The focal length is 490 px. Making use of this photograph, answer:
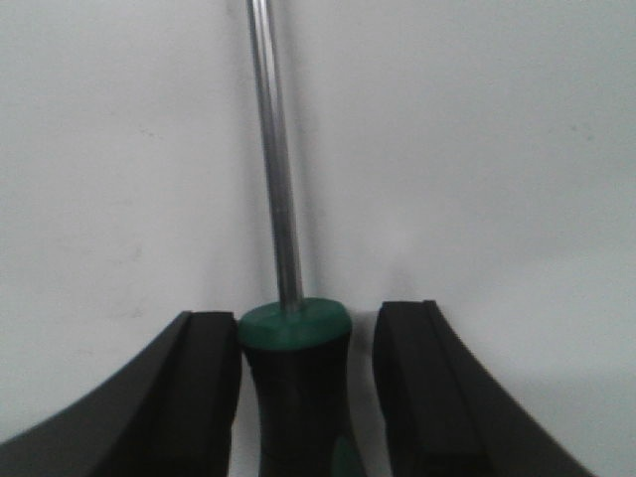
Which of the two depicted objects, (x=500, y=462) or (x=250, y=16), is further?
(x=250, y=16)

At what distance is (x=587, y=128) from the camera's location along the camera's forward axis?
11.9 cm

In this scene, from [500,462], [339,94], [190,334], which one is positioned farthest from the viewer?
[339,94]

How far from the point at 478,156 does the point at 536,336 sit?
0.05 metres

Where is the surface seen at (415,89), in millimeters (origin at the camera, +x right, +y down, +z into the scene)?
(26, -31, 119)

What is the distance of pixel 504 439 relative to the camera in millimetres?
66

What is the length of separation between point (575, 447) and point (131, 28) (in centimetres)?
15.9

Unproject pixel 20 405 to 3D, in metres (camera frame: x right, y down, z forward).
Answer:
(-0.079, 0.052, 0.136)

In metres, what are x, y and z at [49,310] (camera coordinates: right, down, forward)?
(-0.073, 0.026, 0.140)

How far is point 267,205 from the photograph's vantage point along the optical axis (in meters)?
0.13

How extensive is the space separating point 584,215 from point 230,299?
9.5cm

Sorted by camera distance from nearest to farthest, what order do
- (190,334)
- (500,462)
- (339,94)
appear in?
(500,462) → (190,334) → (339,94)

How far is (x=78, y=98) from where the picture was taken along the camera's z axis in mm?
128

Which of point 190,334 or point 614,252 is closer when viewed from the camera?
point 190,334

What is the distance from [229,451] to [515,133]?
0.330ft

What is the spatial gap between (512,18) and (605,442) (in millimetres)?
108

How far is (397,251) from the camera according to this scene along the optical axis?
126mm

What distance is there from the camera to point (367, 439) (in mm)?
126

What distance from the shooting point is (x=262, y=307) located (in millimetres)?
126

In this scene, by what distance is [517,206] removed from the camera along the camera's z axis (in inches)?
4.99

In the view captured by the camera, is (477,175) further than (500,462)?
Yes

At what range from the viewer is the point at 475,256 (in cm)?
12.9

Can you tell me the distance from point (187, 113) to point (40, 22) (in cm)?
4.4
